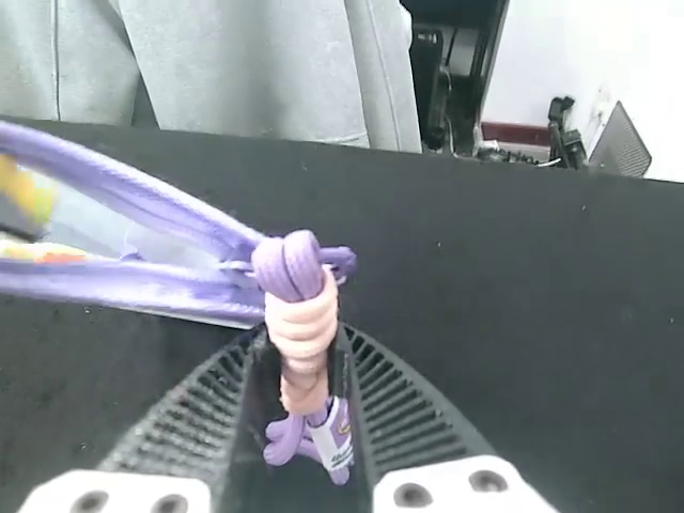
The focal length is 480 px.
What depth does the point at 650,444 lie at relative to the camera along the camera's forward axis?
0.805 feet

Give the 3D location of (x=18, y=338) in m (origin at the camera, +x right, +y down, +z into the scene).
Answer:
(-0.204, 0.050, 0.298)

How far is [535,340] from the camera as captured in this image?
0.287 meters

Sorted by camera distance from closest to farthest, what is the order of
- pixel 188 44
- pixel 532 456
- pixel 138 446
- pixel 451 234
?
pixel 138 446 < pixel 532 456 < pixel 451 234 < pixel 188 44

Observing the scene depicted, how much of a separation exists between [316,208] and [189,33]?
27.2 cm

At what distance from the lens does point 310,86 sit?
1.681 feet

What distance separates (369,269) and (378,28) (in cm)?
27.5

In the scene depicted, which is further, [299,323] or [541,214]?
[541,214]

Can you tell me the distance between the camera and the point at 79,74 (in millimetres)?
556

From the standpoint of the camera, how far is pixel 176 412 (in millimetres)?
90

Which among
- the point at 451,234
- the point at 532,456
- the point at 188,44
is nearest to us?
the point at 532,456

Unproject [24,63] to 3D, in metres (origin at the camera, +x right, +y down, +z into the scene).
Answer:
(-0.361, -0.215, 0.533)

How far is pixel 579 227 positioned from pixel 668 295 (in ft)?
0.237

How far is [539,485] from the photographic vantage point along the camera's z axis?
9.23 inches

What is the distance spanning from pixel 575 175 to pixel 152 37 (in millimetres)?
437

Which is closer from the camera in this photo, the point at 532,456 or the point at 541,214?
the point at 532,456

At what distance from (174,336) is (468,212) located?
0.224 meters

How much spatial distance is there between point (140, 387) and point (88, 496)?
21.8cm

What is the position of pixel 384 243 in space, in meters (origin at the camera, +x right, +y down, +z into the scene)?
(0.025, -0.010, 0.344)

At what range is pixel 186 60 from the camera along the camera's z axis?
518 millimetres

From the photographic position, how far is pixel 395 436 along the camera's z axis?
0.088m

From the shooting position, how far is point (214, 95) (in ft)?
1.772

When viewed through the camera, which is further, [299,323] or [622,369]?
[622,369]
